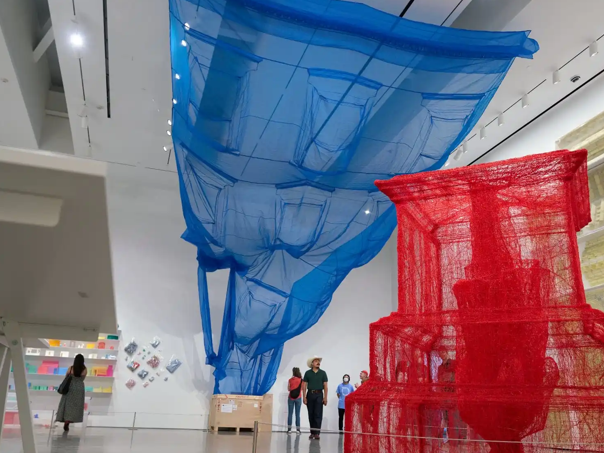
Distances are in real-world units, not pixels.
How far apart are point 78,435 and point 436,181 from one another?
634cm

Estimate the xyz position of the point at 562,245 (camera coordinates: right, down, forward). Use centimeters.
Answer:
(164, 12, 335)

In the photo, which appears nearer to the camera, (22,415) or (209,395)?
(22,415)

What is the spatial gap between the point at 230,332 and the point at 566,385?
4.47 metres

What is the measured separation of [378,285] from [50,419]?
300 inches

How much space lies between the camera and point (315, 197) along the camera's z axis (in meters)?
5.35

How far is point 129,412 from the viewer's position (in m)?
10.7

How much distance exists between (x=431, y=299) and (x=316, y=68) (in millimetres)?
2403

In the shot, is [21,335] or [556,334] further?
[556,334]

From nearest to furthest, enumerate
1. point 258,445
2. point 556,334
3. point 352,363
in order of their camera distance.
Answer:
1. point 556,334
2. point 258,445
3. point 352,363

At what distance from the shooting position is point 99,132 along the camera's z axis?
972 cm

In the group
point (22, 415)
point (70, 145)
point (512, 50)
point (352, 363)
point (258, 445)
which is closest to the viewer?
point (22, 415)

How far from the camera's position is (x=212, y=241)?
5503 mm

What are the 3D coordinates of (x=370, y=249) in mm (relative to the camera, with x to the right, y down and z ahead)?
(724, 243, 5623)

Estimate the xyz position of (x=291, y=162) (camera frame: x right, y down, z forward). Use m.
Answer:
(-0.10, -0.61, 5.12)

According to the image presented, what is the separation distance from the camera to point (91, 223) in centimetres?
92

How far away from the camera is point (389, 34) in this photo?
4.83 meters

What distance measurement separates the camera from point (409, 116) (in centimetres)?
522

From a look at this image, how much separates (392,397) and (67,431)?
6222 millimetres

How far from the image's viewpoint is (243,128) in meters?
4.92

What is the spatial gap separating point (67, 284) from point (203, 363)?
1074 centimetres

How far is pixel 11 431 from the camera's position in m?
7.53
